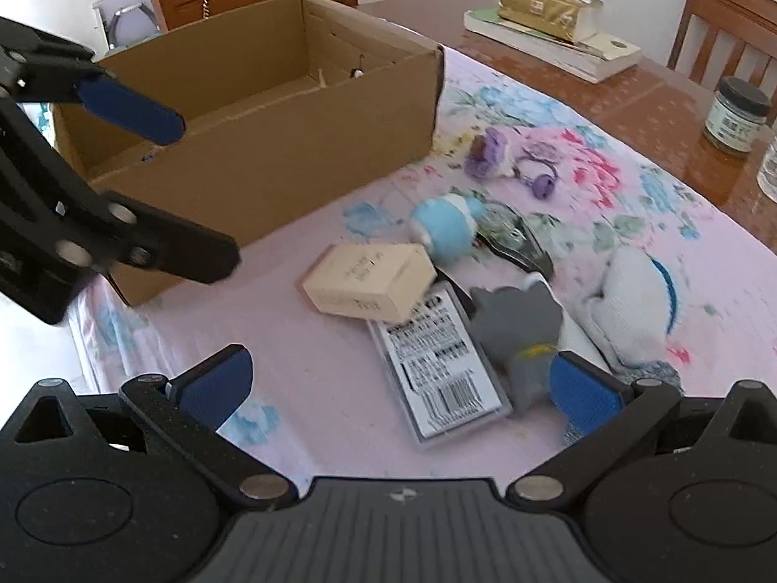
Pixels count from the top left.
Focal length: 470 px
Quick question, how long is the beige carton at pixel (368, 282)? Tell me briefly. Probably 0.079 meters.
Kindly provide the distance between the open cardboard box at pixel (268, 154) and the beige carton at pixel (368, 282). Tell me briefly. It's about 0.114 meters.
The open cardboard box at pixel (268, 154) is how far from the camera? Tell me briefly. Maybe 0.293 meters.
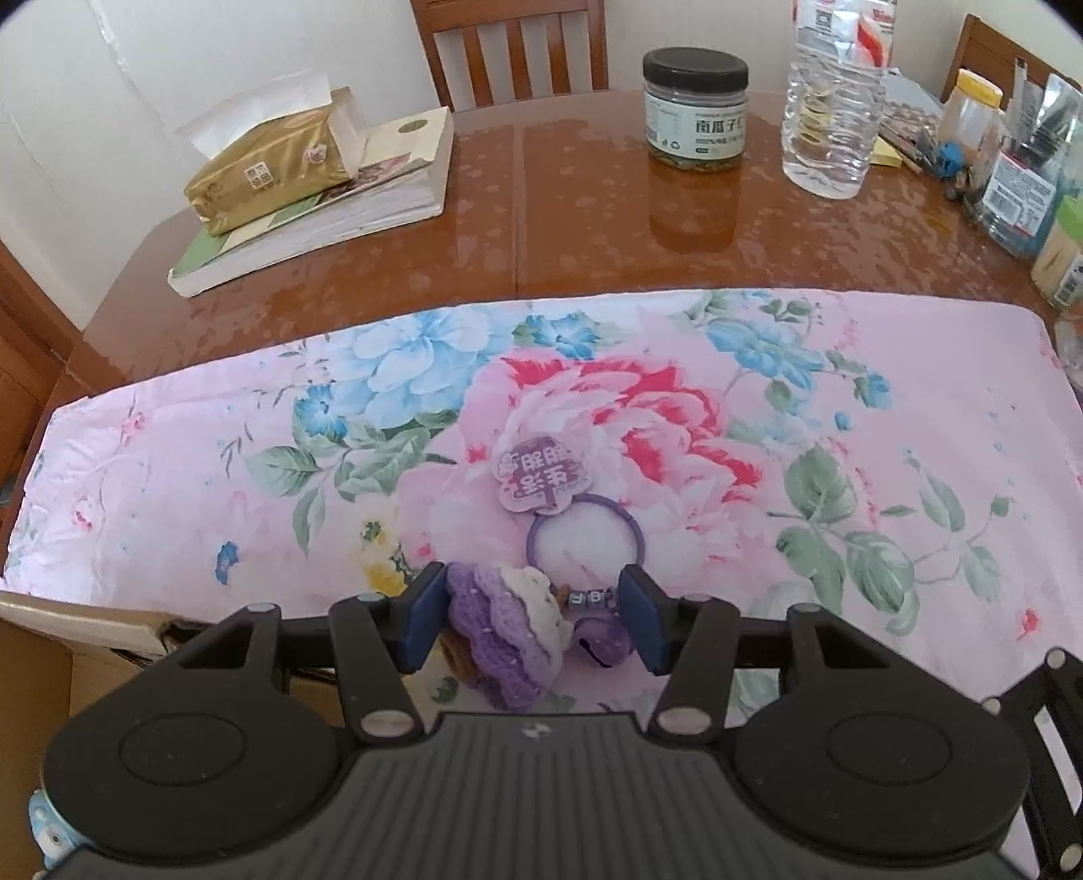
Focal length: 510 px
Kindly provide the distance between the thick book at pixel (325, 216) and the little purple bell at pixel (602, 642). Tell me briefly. It's about 0.309 meters.
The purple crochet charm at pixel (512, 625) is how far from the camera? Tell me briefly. Maybe 0.136 meters.
